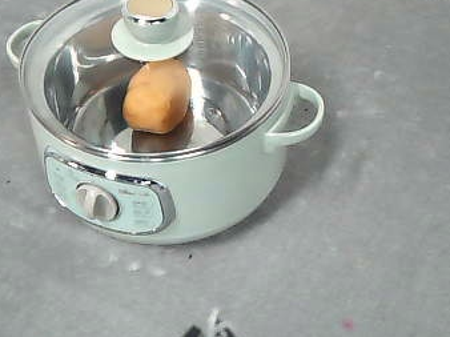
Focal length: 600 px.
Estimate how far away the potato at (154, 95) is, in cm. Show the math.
Physical size: about 6.0 cm
Endpoints: (127, 91), (189, 101)
Apparent size = sqrt((189 - 127)^2 + (101 - 91)^2) = 63 px
Depth = focal length * physical size / apparent size = 600 * 6.0 / 63 = 57.1 cm
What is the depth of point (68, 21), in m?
0.58
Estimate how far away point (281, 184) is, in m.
0.62
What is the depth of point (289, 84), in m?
0.52
